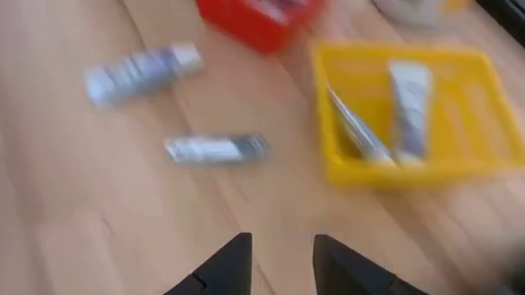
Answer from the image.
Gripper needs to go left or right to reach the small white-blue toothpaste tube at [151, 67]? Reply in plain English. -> In this image, the small white-blue toothpaste tube at [151, 67] sits on the gripper's left.
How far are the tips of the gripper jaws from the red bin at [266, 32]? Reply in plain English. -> Right now, the red bin at [266, 32] is 10.0 inches from the gripper tips.
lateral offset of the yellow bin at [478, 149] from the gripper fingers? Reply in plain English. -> To be in line with the yellow bin at [478, 149], the fingertips should slide 6.8 inches to the right.
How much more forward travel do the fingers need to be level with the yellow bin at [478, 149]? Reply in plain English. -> Ignoring sideways offset, the yellow bin at [478, 149] is ahead of the fingertips along the approach axis by 6.9 inches.
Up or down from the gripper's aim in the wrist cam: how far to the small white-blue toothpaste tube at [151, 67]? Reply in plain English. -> In the tool frame, the up-or-down offset from the tool line to the small white-blue toothpaste tube at [151, 67] is 2.0 inches up.
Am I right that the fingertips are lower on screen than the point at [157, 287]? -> No.
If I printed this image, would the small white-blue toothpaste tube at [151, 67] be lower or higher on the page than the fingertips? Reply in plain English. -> In the image, the small white-blue toothpaste tube at [151, 67] appears higher than the fingertips.
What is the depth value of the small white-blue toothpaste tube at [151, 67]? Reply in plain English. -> From the viewpoint of this photo, the small white-blue toothpaste tube at [151, 67] is 11.5 inches away.
